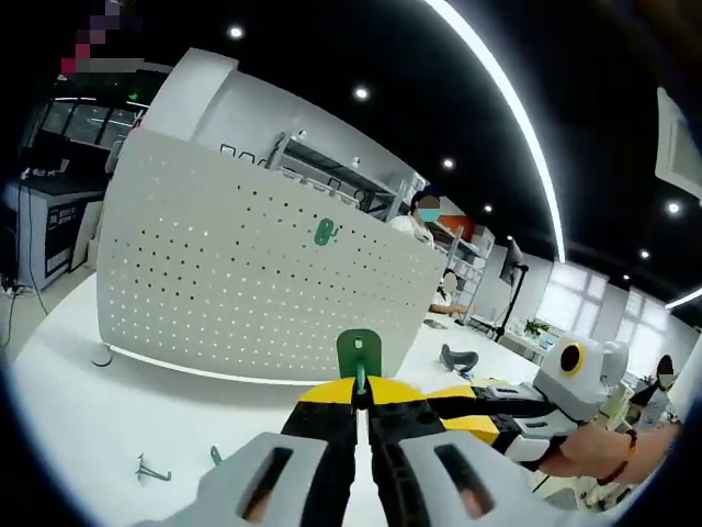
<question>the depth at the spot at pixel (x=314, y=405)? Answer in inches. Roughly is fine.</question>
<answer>Estimated at 3in.</answer>
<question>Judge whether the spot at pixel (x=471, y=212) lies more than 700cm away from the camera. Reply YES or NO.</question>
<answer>NO.</answer>
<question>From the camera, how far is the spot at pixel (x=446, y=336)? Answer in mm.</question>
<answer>That's 1315mm.</answer>
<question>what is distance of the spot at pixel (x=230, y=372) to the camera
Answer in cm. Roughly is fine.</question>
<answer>Its depth is about 36cm.</answer>
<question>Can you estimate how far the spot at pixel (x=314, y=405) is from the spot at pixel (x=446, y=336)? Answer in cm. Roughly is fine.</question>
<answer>Around 141cm.</answer>
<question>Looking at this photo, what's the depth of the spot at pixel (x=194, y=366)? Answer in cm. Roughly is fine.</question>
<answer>Approximately 31cm.</answer>
